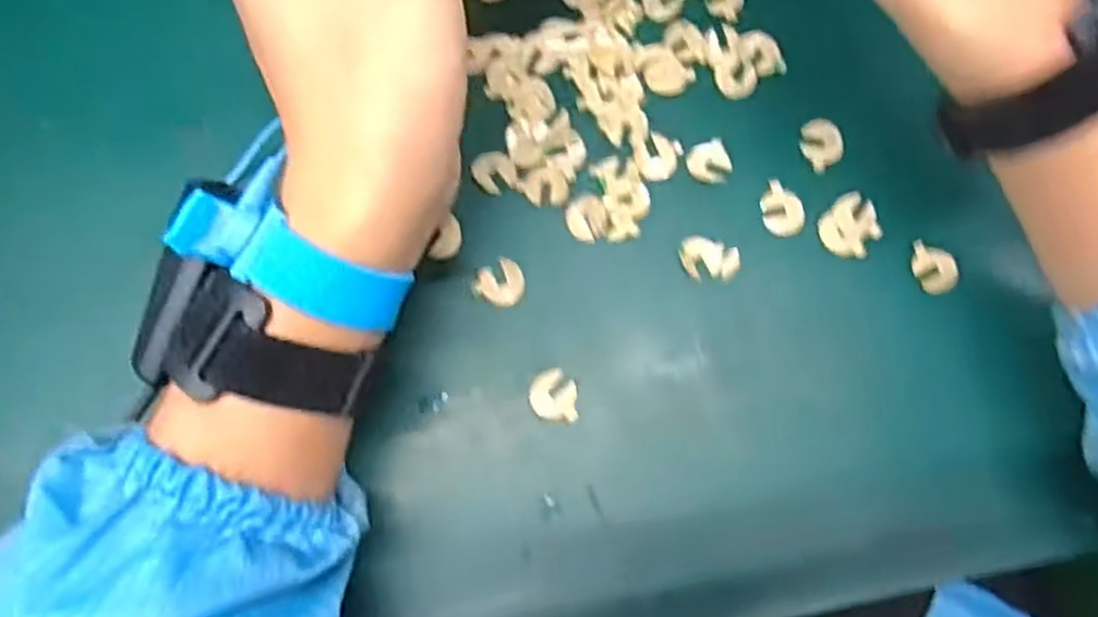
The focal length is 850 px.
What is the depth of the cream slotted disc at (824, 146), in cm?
35.7
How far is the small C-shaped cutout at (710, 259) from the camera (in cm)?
34.1
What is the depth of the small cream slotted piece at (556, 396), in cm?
32.7
